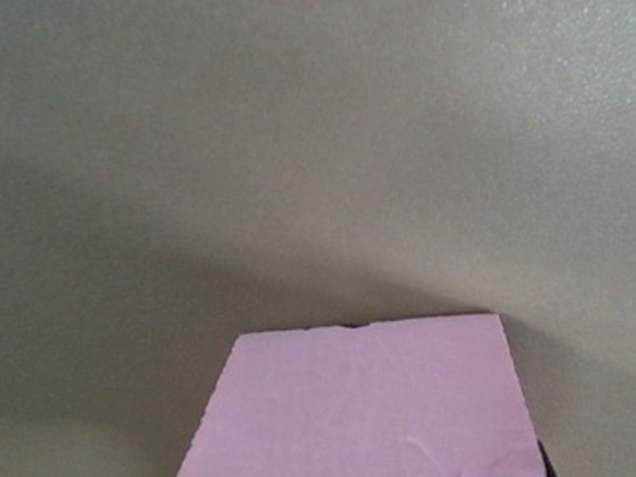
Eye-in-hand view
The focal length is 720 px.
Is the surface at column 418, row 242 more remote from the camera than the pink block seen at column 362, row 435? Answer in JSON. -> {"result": true}
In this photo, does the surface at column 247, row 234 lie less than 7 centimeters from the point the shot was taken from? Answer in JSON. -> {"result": false}
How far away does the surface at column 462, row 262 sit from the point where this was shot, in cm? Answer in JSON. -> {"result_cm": 16.2}
